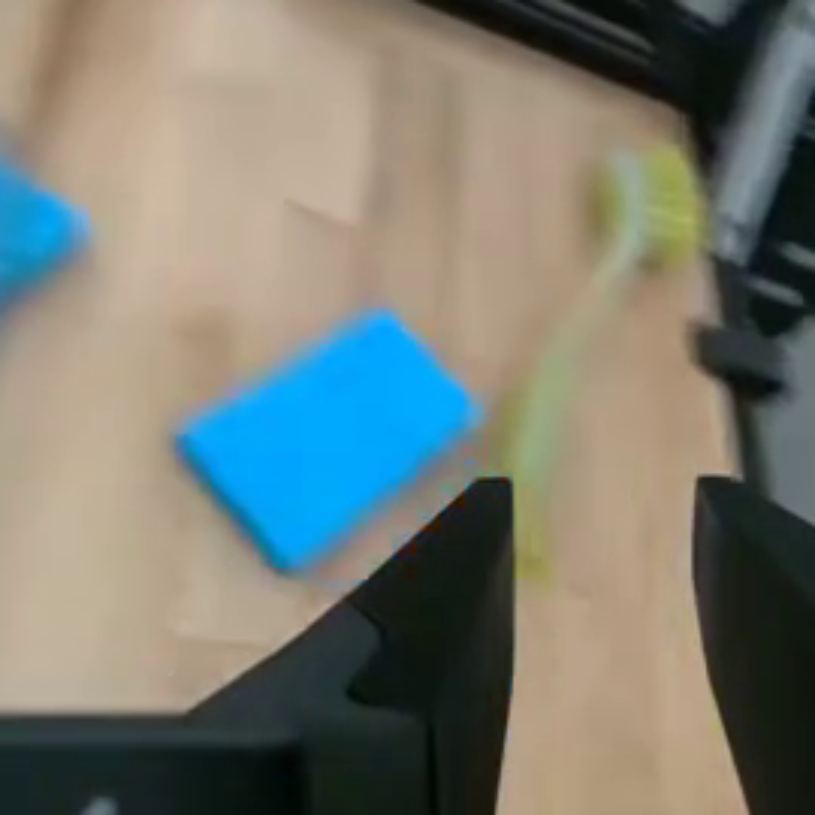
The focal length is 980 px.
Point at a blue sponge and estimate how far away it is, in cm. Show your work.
Location: (309, 445)
Endpoints: (281, 373), (386, 498)
Size in the image = √((386 - 281)² + (498 - 373)²) = 163 px
Real size ≈ 6.0 cm
Depth = focal length · real size / size in the image = 980 · 6.0 / 163 = 36.1 cm
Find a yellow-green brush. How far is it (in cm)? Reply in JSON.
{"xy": [650, 188], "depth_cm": 49.9}
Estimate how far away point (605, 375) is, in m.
0.46
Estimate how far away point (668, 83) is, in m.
0.58
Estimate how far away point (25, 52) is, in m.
0.40
